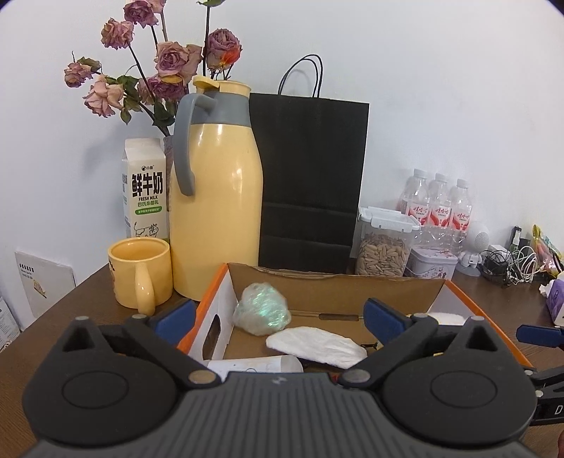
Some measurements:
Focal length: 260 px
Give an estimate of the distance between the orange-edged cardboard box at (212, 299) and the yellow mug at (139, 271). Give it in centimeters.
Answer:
10.9 cm
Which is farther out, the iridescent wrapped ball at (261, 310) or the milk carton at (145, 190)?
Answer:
the milk carton
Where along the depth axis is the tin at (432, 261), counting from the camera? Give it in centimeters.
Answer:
46.1 cm
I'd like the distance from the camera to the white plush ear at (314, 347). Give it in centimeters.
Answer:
26.4 cm
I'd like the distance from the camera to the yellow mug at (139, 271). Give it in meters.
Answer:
0.290 m
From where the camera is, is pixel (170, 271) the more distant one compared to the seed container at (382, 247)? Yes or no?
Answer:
no
